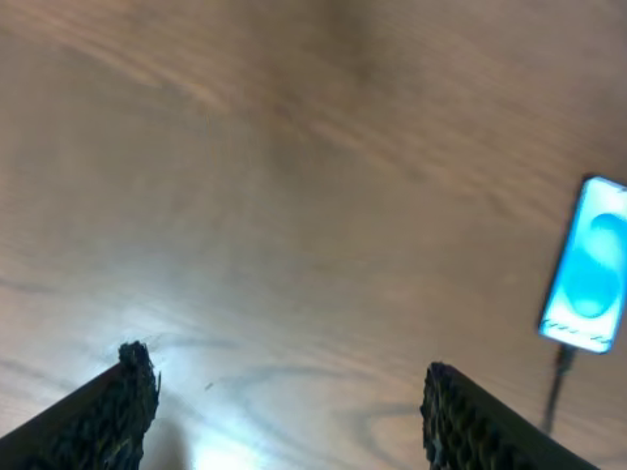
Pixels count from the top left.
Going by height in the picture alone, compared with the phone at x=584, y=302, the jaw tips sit lower.
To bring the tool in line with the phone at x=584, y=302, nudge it right.
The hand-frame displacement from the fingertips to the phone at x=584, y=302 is 10.9 inches to the right, 6.3 inches down and 10.2 inches forward.
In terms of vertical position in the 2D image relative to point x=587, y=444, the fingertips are further up.
